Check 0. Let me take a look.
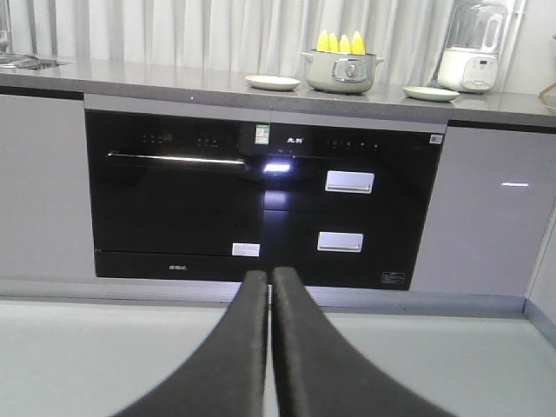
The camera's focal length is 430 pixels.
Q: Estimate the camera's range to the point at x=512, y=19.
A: Roughly 1.9 m
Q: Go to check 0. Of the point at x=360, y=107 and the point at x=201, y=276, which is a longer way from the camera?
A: The point at x=201, y=276
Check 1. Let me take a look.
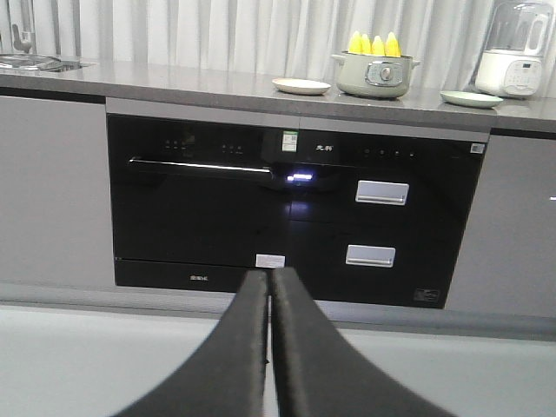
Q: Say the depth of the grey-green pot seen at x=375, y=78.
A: Roughly 1.4 m
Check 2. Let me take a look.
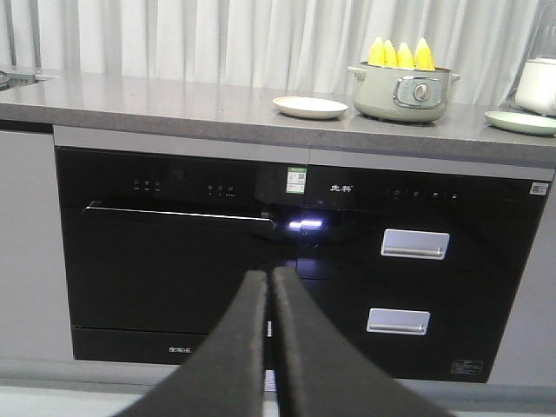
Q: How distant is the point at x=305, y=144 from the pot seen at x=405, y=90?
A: Roughly 0.3 m
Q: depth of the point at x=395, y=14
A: Roughly 1.5 m
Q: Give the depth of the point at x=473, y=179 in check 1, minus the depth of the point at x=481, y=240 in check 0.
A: -0.2 m
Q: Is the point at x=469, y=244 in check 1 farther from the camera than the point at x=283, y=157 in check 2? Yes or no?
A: Yes
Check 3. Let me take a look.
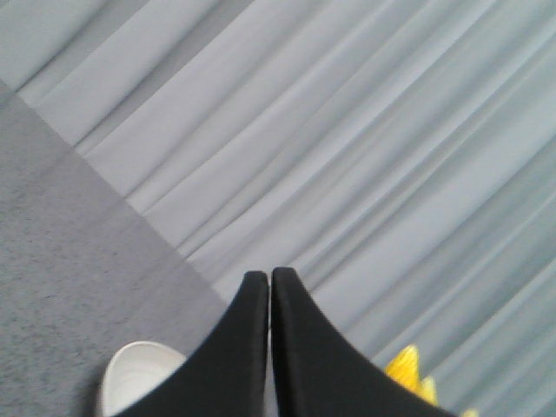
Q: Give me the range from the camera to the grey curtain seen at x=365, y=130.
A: Roughly 0.8 m
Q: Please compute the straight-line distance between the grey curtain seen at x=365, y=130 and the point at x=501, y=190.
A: Roughly 0.3 m
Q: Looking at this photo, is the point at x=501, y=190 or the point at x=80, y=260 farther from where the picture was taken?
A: The point at x=501, y=190
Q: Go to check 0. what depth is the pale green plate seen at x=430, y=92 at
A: Roughly 1.6 m
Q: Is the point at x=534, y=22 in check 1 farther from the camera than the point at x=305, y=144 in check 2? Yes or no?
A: Yes
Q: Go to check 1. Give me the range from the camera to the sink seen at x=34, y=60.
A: Roughly 1.6 m
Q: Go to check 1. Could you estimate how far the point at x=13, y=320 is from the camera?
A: Roughly 1.5 m
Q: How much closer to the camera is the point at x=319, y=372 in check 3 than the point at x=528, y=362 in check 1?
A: 1.4 m
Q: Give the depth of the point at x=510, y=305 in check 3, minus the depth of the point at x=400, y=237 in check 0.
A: -0.7 m
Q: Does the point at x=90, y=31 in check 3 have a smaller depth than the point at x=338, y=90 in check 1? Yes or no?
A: Yes
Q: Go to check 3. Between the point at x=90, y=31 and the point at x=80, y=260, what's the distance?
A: Roughly 0.4 m
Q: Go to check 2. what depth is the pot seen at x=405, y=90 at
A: Roughly 1.0 m
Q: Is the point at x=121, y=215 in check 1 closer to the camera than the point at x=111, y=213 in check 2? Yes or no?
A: No
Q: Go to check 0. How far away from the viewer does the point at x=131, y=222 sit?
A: Roughly 1.5 m
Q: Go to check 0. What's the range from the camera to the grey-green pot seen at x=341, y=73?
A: Roughly 1.5 m
